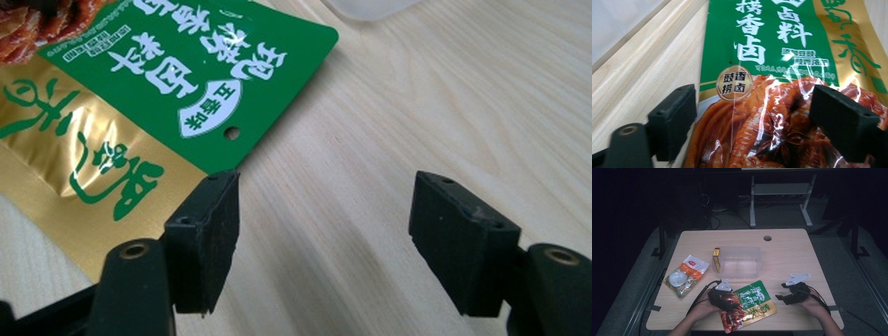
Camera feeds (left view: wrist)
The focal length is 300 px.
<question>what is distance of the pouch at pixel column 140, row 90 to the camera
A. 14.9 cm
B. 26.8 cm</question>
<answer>A</answer>
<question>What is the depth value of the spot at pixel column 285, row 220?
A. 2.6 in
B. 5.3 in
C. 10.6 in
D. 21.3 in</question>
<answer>B</answer>
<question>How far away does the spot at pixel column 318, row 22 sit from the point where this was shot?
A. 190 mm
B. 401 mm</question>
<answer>A</answer>
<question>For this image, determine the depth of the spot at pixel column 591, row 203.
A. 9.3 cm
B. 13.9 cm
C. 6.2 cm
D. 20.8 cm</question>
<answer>B</answer>
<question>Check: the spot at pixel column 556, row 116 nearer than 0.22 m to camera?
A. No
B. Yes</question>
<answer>B</answer>
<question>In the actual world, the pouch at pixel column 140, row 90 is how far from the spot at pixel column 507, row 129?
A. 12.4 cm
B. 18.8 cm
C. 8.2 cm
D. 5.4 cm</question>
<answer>B</answer>
